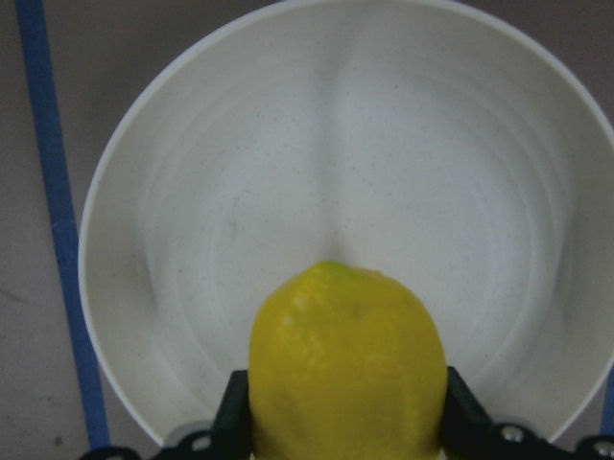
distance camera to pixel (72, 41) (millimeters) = 162
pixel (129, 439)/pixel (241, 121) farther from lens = pixel (129, 439)
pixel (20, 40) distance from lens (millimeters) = 162
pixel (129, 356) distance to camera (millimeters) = 172
